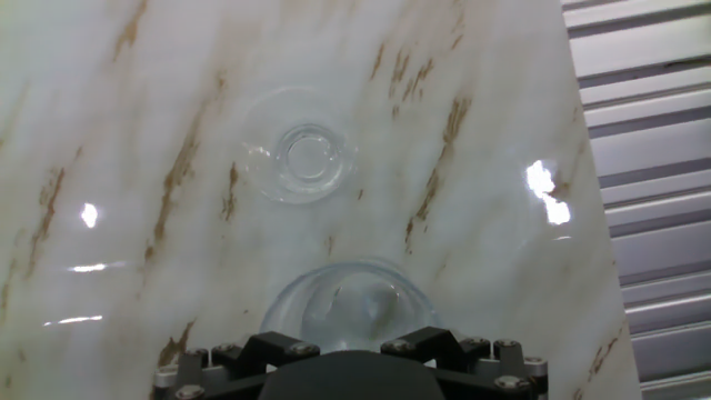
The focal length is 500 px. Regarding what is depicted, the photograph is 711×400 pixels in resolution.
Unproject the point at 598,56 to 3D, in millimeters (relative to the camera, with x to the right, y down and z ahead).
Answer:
(186, -108, 391)

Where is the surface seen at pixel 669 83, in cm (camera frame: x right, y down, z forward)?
(24.1, -8.7, 39.2)

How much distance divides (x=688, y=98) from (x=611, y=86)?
0.199 ft

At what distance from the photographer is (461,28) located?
1.279 feet

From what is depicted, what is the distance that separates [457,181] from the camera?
0.39m

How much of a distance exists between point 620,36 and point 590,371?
261 mm

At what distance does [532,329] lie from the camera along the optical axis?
38.9 cm

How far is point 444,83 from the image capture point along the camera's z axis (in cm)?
39.0

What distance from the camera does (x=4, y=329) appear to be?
39.0cm

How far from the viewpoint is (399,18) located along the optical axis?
1.280 ft

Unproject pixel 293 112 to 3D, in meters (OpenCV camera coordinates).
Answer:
(-0.050, -0.064, 0.390)

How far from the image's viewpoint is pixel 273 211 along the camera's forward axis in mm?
390

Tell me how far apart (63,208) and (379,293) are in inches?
9.95

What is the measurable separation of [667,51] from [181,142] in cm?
38.4

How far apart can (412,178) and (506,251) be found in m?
0.09

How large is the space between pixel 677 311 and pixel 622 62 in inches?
7.82

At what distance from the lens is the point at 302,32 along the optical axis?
1.281ft

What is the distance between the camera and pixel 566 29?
0.39 m
